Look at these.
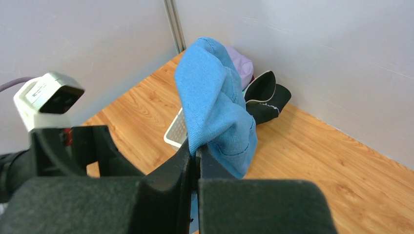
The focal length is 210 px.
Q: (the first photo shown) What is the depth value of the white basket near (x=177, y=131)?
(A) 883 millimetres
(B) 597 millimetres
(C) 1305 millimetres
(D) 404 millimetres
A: B
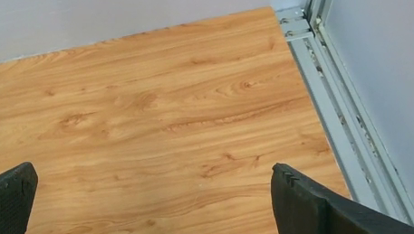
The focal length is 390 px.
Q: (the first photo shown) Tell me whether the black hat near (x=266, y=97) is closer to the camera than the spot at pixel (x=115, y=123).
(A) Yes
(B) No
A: A
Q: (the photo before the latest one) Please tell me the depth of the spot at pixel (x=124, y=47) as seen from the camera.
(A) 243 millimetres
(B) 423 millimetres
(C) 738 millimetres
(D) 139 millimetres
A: C
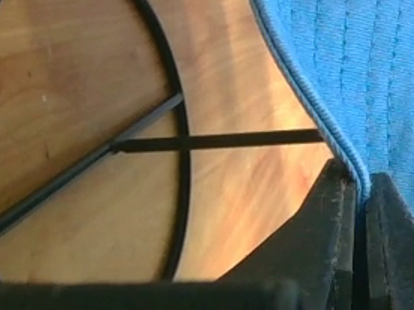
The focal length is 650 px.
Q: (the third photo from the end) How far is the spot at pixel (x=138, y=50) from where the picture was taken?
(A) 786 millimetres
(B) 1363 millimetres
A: A
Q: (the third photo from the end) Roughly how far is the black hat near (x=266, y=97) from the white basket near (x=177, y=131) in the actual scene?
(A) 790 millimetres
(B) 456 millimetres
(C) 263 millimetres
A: C
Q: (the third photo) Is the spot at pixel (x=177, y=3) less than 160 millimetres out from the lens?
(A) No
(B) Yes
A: A
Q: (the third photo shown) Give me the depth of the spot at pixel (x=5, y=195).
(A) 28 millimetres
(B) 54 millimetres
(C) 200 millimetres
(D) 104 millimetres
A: C
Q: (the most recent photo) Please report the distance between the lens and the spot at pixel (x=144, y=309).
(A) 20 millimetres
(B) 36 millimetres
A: B
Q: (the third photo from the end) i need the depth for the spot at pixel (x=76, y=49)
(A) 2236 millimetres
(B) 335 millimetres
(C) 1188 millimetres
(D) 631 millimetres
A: D
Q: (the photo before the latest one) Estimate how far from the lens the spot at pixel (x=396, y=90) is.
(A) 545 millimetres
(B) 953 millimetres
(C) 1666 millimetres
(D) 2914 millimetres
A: A
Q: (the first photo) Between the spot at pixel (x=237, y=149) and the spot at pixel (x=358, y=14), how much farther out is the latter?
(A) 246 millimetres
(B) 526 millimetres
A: A
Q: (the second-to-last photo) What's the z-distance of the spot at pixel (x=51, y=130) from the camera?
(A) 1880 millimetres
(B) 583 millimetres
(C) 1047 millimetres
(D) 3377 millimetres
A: B
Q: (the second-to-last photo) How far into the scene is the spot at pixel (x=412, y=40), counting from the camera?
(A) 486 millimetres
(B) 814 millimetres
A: A
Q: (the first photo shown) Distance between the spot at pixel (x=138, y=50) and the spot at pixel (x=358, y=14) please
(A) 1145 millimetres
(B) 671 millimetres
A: B
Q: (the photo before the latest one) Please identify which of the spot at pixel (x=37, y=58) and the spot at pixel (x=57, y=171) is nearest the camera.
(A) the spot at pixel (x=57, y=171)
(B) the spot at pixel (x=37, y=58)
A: A
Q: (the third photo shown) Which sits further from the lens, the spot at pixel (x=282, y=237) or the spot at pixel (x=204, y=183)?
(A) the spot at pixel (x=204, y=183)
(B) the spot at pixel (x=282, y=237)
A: A
